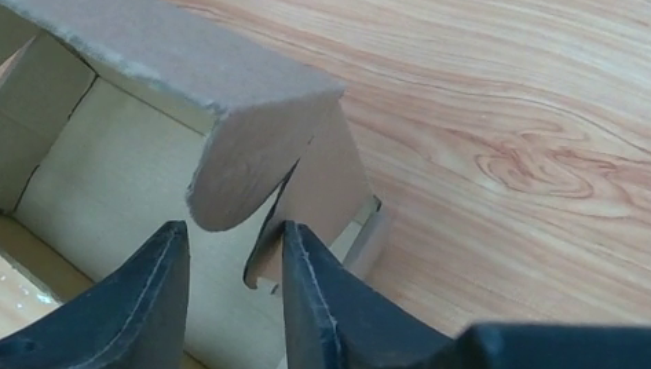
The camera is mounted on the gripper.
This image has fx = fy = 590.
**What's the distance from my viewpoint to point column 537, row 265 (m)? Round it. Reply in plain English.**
From the viewpoint of this photo, point column 537, row 265 is 0.25 m away.

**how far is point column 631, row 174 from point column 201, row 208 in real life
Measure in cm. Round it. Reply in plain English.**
Between point column 201, row 208 and point column 631, row 174, the distance is 20 cm.

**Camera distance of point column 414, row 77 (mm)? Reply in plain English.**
Point column 414, row 77 lies at roughly 282 mm from the camera.

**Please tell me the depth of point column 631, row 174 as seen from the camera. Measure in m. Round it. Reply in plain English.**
Measured from the camera, point column 631, row 174 is 0.26 m away.

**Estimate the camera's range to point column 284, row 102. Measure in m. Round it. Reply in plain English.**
Point column 284, row 102 has a depth from the camera of 0.12 m.

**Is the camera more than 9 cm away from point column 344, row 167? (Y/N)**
Y.

